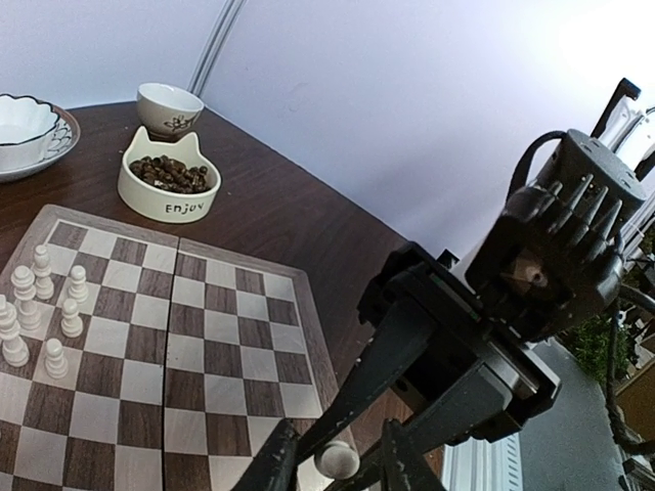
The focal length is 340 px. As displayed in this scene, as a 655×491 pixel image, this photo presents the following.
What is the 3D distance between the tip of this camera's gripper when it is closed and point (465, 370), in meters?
0.06

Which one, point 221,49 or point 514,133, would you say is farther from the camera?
point 221,49

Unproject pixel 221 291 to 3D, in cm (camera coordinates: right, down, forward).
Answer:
(-10.2, 3.1, 29.2)

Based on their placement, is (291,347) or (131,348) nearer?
(131,348)

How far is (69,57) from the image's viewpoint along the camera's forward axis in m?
0.37

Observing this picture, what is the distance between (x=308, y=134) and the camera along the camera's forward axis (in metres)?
0.72

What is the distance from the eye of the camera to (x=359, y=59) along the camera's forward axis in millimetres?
621

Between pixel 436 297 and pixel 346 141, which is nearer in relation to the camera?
pixel 436 297

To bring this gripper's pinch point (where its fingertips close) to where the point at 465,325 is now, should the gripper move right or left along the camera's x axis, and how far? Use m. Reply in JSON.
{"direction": "right", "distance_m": 0.051}

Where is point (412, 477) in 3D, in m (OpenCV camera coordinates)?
(0.016, 0.047, 0.062)

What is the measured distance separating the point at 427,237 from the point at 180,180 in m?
0.51

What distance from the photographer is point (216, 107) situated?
0.76 meters

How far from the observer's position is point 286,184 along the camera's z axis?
23.18 inches

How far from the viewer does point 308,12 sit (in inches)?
23.99

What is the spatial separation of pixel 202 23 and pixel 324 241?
0.57 metres

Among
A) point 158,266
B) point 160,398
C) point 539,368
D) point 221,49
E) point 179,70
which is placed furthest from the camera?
point 221,49

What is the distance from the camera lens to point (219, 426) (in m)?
0.20

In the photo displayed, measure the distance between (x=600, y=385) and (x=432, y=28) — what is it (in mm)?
931

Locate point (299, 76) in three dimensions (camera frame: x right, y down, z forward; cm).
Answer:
(-8.1, -38.7, 67.1)

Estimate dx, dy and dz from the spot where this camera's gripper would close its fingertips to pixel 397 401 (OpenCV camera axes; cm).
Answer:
(6.2, 9.8, 23.9)

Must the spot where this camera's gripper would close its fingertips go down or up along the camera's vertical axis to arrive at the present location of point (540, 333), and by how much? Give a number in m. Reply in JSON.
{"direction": "up", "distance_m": 0.030}

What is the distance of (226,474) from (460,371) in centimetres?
15.3

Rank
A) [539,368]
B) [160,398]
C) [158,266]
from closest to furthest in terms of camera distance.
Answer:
[539,368] → [160,398] → [158,266]

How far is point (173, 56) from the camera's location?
0.59 metres

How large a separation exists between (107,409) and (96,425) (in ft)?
0.04

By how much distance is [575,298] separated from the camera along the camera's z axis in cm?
6.9

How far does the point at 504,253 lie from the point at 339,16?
0.71m
